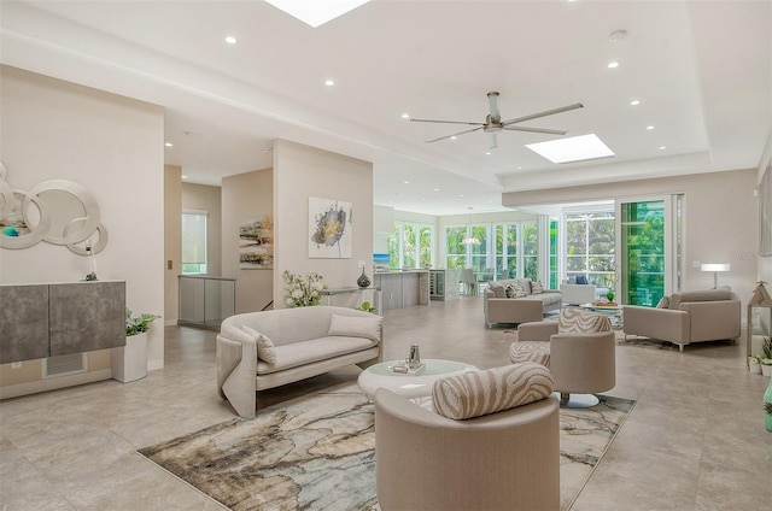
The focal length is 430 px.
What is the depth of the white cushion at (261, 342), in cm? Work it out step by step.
Edges: (250, 327), (272, 366)
Physical size ~ 38.3 cm
Apparent size = sqrt((272 - 250)**2 + (366 - 327)**2) = 45 px
Depth = focal length * physical size / apparent size = 430 * 38.3 / 45 = 366.0 cm
